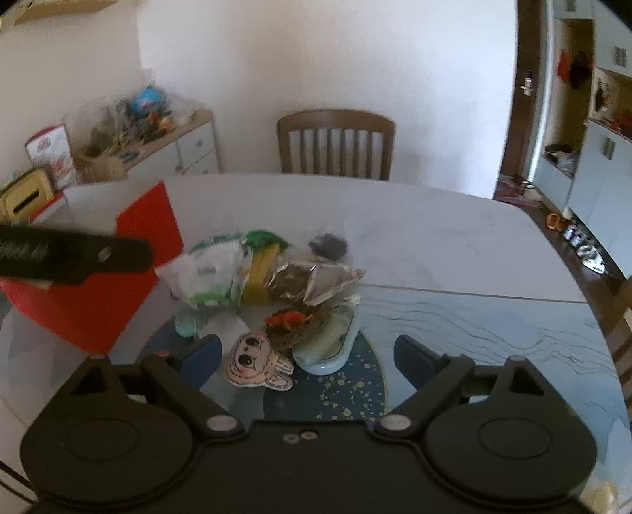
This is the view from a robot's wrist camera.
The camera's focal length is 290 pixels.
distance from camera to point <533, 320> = 27 cm
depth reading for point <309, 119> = 99 cm
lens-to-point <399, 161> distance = 113 cm
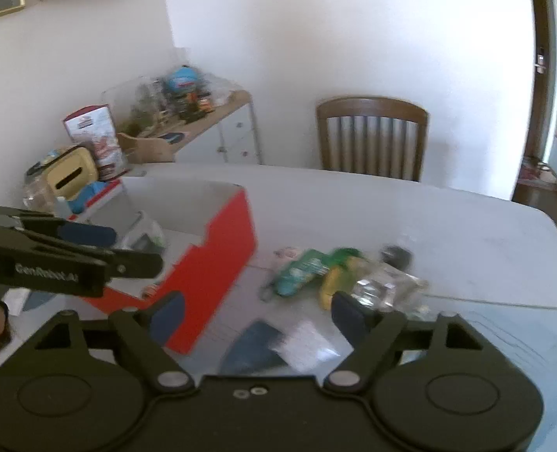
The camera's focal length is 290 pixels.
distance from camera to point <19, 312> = 35 cm
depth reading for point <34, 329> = 33 cm
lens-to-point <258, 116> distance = 125 cm
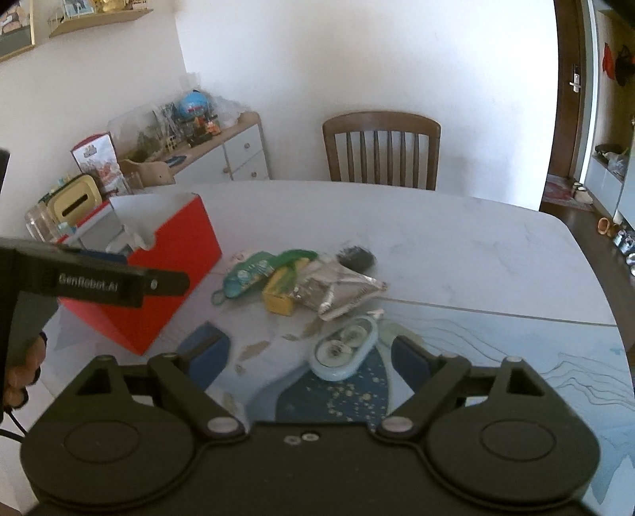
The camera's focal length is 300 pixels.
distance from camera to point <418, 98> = 92 cm
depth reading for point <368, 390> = 25 cm
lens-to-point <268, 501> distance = 4 cm
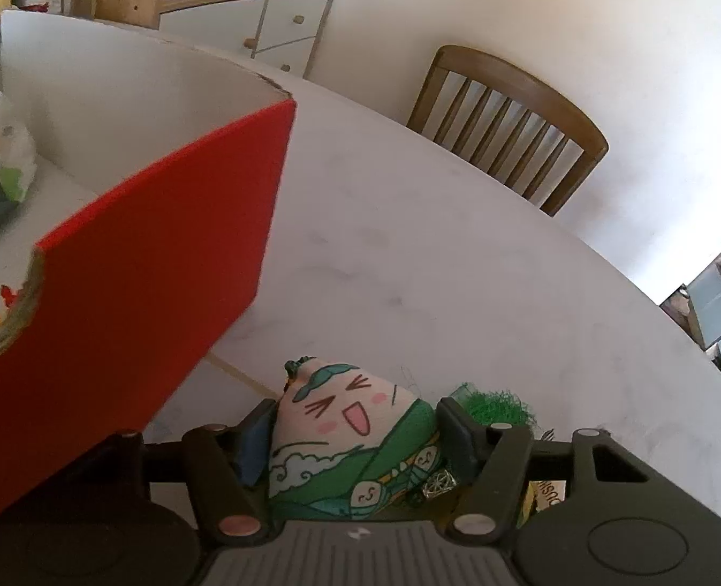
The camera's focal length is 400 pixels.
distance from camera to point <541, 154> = 85 cm
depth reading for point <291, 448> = 12 cm
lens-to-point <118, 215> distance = 8 cm
